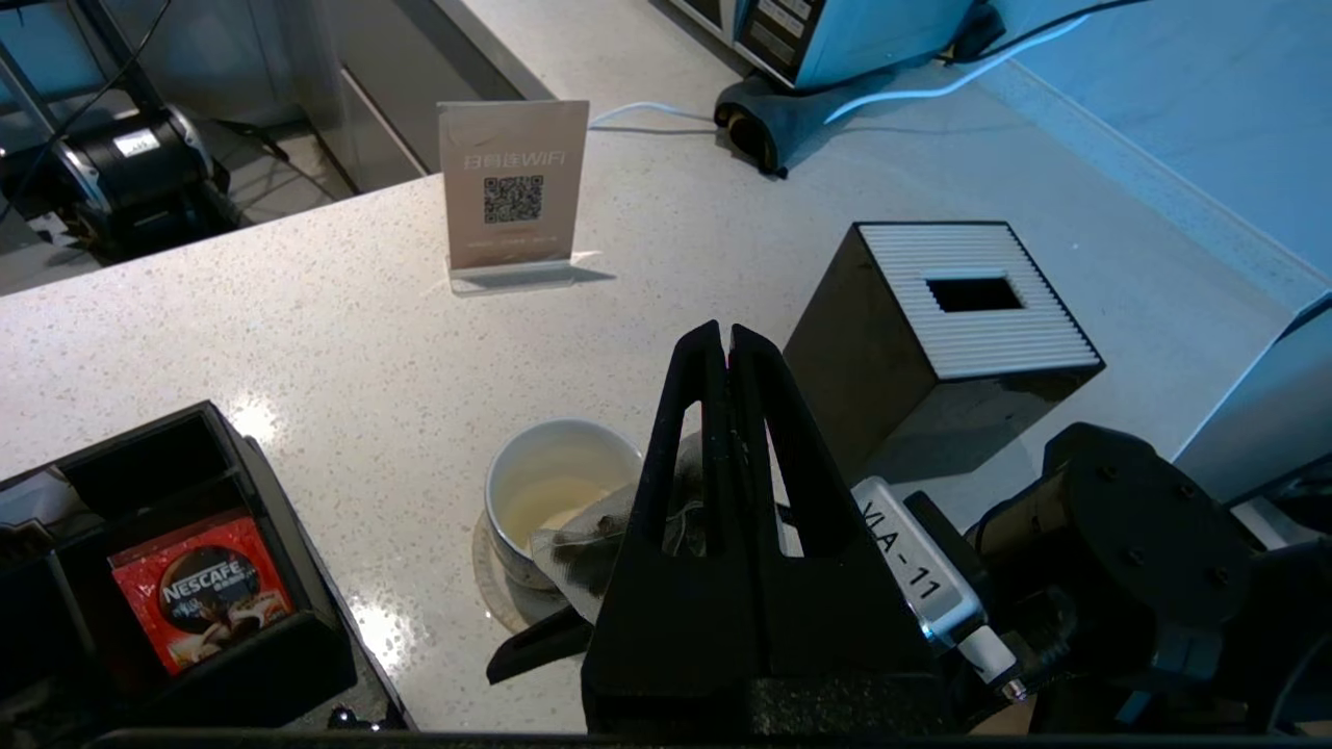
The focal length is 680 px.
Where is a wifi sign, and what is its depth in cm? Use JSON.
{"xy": [511, 188], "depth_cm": 49.8}
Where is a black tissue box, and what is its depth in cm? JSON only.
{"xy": [937, 333], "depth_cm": 41.7}
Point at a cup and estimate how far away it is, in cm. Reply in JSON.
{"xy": [562, 489], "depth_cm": 41.9}
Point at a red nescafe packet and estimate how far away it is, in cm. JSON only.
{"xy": [197, 602], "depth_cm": 33.3}
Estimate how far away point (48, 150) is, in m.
0.99
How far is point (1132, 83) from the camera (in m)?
0.84
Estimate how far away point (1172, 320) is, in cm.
73.7
